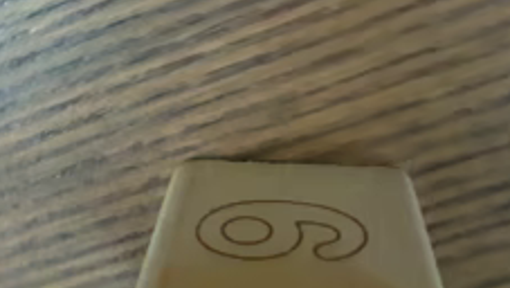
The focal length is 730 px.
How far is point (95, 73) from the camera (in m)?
0.092
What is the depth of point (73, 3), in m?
0.089
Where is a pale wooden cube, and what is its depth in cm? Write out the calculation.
Pixel: (279, 237)
Endpoints: (155, 231), (427, 241)
Apparent span = √((427 − 155)² + (241 − 231)²) = 272 px
True span ≈ 3.0 cm
Depth = focal length × true span ÷ apparent span = 730 × 3.0 ÷ 272 = 8.1 cm
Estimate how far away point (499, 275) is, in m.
0.098
